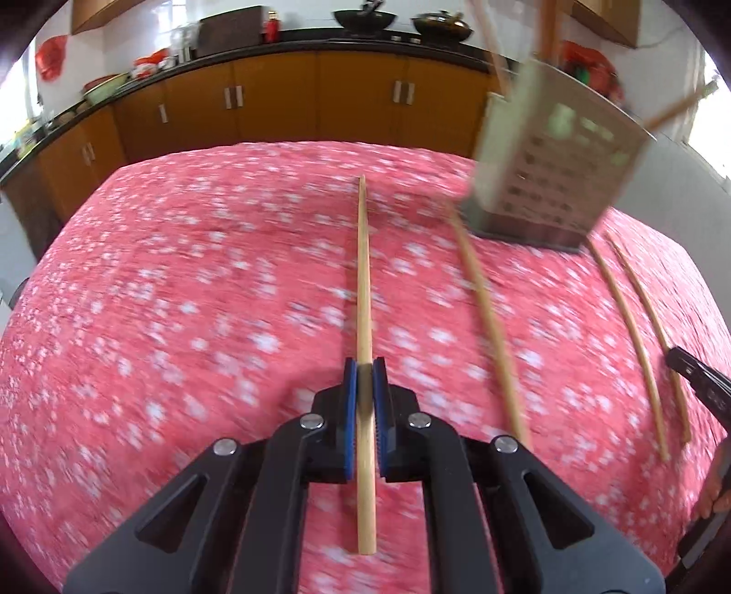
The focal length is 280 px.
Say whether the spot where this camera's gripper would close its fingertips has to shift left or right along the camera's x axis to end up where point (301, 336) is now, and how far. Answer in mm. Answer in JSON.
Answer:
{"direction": "left", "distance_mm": 32}

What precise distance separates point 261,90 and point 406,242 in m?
1.24

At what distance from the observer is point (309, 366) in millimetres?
130

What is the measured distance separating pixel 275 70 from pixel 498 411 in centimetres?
133.8

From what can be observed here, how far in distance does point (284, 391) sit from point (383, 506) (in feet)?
0.22

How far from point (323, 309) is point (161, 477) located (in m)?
0.12

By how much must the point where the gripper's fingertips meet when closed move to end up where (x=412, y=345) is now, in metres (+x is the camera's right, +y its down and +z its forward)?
(0.025, -0.011, 0.011)

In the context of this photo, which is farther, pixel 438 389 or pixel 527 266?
pixel 527 266

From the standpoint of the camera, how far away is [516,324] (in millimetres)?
155

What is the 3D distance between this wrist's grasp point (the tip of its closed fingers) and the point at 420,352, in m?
0.03

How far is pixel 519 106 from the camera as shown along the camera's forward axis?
0.401 feet

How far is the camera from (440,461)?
61 millimetres

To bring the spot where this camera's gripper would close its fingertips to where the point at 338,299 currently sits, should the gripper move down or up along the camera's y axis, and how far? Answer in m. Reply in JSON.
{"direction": "up", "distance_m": 0.035}

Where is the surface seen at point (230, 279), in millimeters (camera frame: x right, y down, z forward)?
(-83, -12, 159)

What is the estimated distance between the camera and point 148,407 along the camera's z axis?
0.10 meters

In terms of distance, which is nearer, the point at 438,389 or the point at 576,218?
the point at 438,389

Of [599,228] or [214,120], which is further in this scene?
[214,120]

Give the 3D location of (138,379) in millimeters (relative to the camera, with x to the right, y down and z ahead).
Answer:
(-123, 44, 112)

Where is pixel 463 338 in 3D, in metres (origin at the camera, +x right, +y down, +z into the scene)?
(0.054, 0.022, 0.147)

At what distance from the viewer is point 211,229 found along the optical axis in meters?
0.19

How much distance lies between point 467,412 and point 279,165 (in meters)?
0.27

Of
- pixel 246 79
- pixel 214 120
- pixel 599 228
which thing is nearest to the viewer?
pixel 599 228

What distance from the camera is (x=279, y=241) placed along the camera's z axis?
0.18 metres

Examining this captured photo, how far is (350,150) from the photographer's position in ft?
0.92

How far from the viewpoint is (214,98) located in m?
0.90

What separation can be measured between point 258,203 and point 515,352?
215 mm

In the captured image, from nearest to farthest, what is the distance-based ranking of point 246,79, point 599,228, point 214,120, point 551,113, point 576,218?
1. point 551,113
2. point 576,218
3. point 599,228
4. point 246,79
5. point 214,120
